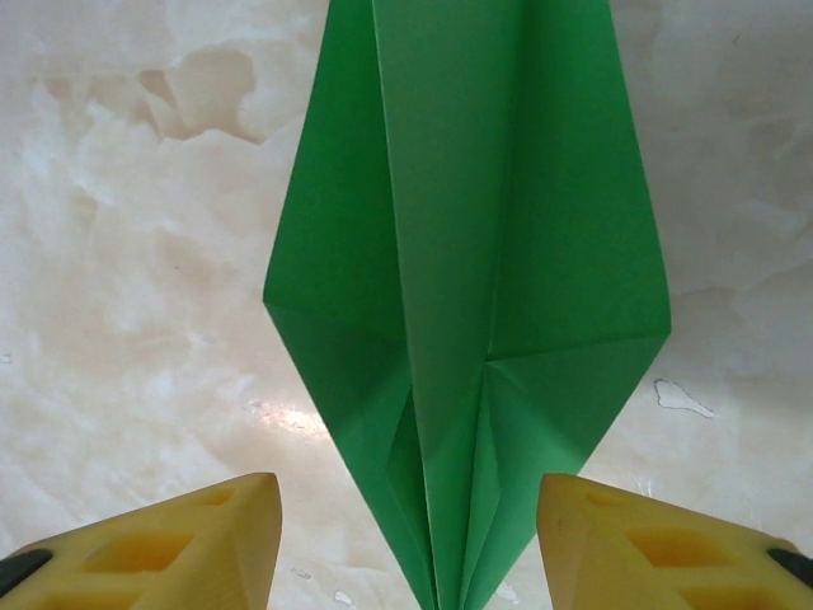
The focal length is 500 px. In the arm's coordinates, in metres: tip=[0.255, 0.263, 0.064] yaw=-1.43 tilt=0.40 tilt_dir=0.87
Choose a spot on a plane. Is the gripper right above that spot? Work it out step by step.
Plane: pixel (508, 229)
Going straight down, the gripper lands at: (434, 453)
Error right in the image ≈ 0.013 m
Error up in the image ≈ 0.050 m
Image right, in the arm's axes = (cos(yaw), sin(yaw)) = (cos(-1.43), sin(-1.43)) = (0.140, -0.990)
Image up, in the arm's axes = (-sin(yaw), cos(yaw)) = (0.990, 0.140)
Move = error right × image right + error up × image up = 0.013 × (0.140, -0.990) + 0.050 × (0.990, 0.140) = (0.051, -0.006) m
Goal = tip + move = (0.255, 0.263) + (0.051, -0.006) = (0.306, 0.257) m
Length of the move = √(0.051² + (-0.006)²) = 0.051 m
Lined up (within 0.02 m)? 0.051 ≥ 0.02, so no
